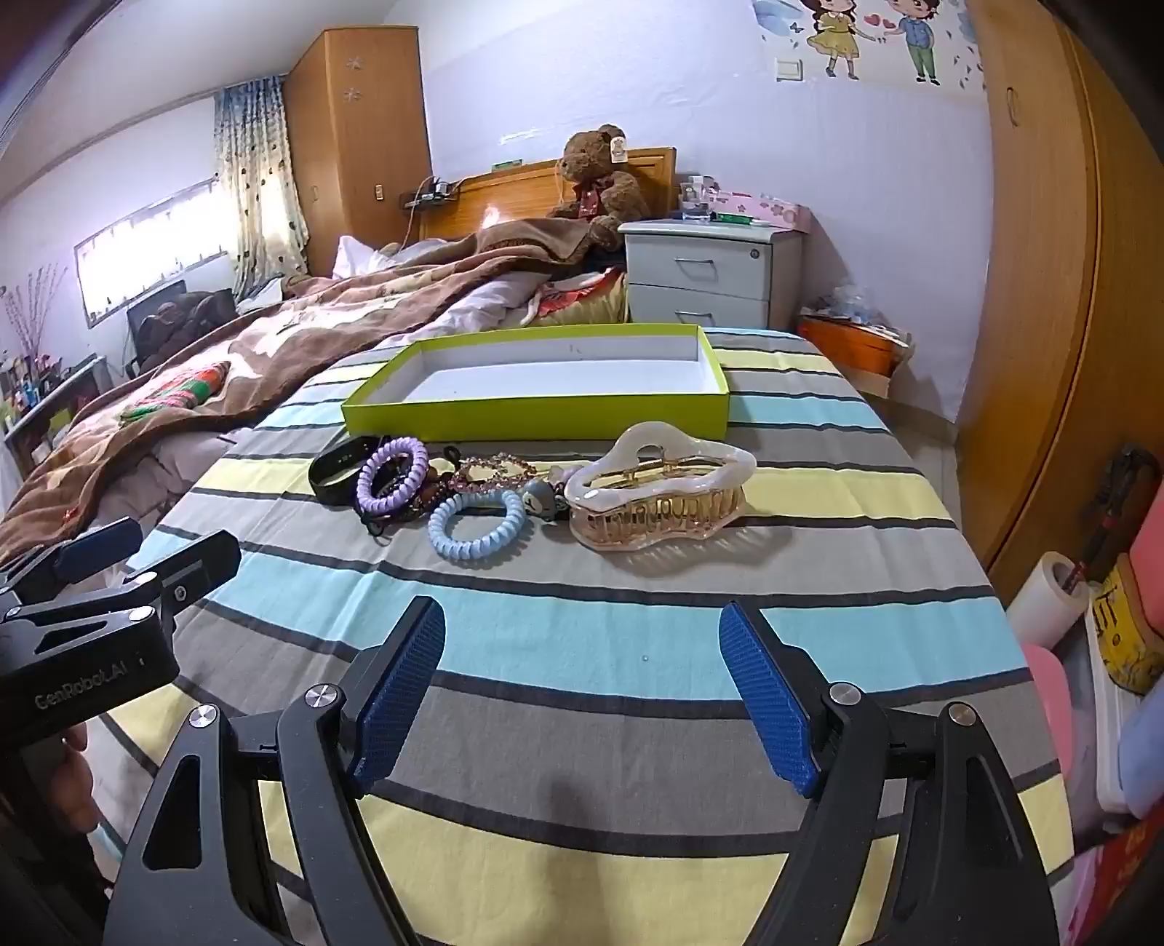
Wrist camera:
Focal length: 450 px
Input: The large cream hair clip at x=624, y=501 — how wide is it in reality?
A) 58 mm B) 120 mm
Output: A) 58 mm
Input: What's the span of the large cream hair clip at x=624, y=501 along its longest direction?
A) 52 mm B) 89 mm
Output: B) 89 mm
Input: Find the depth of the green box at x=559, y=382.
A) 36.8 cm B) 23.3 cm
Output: A) 36.8 cm
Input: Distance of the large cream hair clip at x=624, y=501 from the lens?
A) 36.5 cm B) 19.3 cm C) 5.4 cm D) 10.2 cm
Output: B) 19.3 cm
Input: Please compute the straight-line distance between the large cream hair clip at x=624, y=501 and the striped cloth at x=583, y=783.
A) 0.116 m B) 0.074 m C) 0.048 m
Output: A) 0.116 m
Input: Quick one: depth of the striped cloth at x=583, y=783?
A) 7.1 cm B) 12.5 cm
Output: B) 12.5 cm
